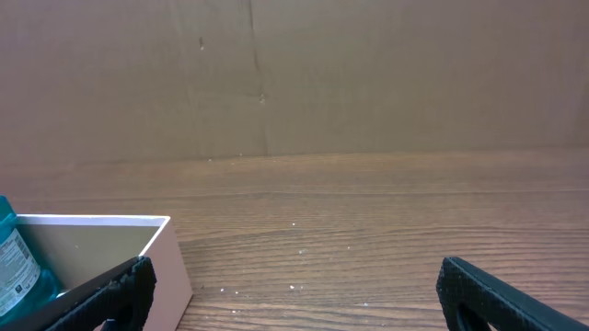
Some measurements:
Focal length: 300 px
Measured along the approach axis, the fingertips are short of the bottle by 13.8 centimetres.
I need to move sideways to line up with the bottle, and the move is 25.3 centimetres to the left.
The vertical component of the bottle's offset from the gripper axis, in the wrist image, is 15.3 centimetres down.
